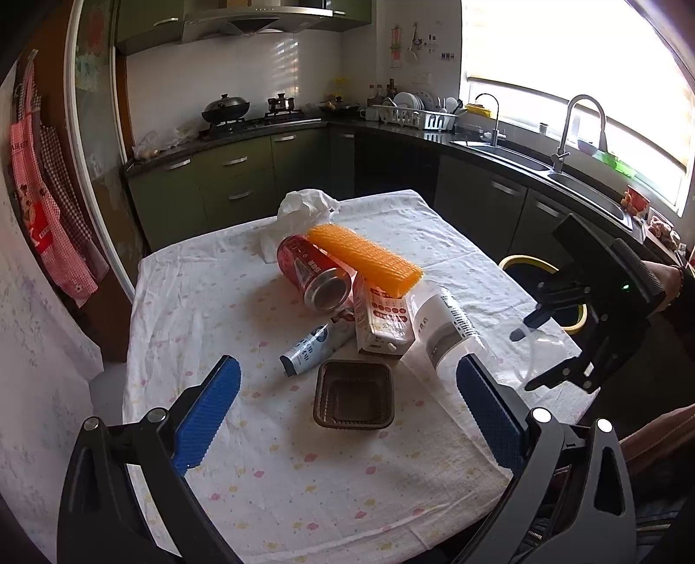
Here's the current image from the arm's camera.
Comparing the sink counter at (x=534, y=165) with the crumpled tissue at (x=304, y=208), the nearer to the camera is the crumpled tissue.
Between the cloth-covered table at (x=209, y=295) and the red can at (x=315, y=273), the one lying at greater depth is the cloth-covered table.
From the viewpoint of this photo, the small tube at (x=309, y=349) is 256 millimeters away.
Depth comparison of the yellow-rimmed bin at (x=526, y=263) and the milk carton at (x=382, y=321): the farther is the yellow-rimmed bin.
